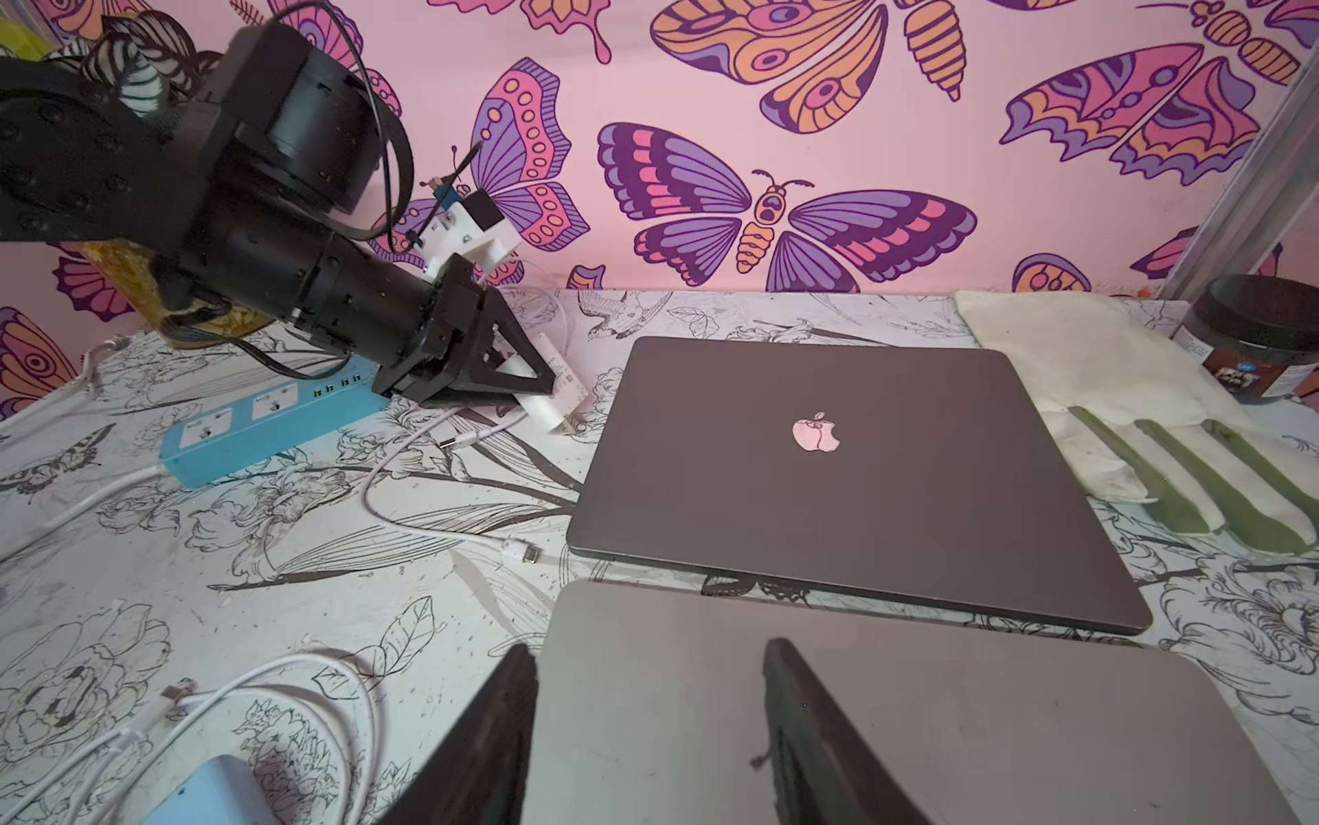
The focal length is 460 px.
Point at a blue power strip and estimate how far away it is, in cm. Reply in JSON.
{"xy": [240, 434], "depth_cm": 36.5}
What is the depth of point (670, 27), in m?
0.41
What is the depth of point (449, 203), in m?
0.33
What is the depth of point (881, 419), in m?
0.33
